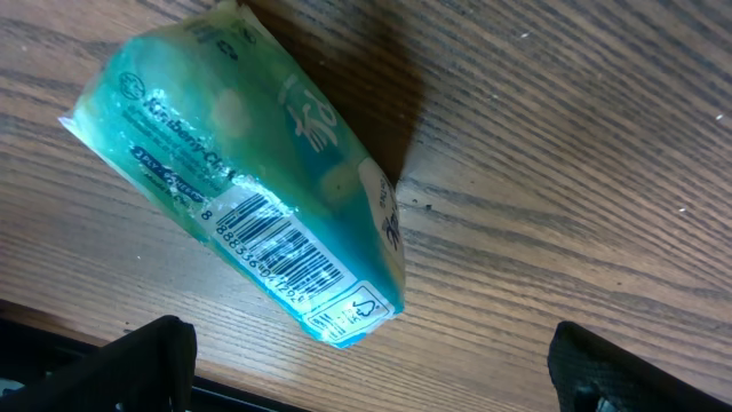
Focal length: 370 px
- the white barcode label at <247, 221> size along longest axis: 3 cm
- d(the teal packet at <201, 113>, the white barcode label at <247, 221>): 2 cm
